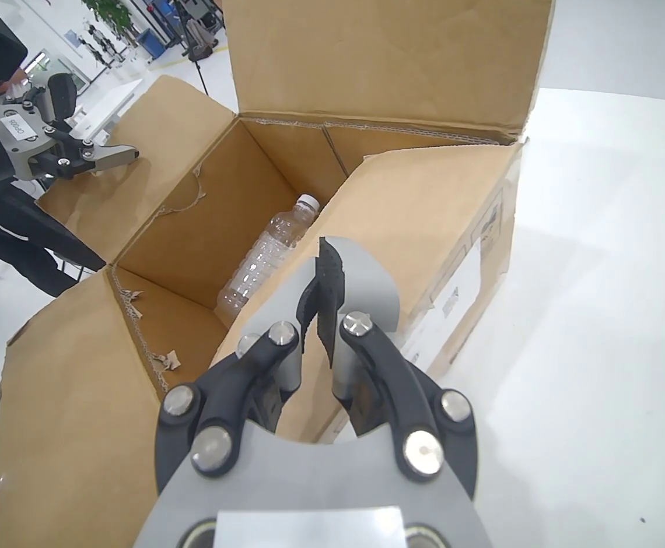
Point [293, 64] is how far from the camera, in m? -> 0.229 m
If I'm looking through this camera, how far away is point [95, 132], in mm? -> 1547 mm
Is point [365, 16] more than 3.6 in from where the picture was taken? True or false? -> True
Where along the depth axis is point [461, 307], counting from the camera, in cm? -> 18.3 cm
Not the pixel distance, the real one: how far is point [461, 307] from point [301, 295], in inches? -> 4.9 in
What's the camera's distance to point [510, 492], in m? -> 0.200 m
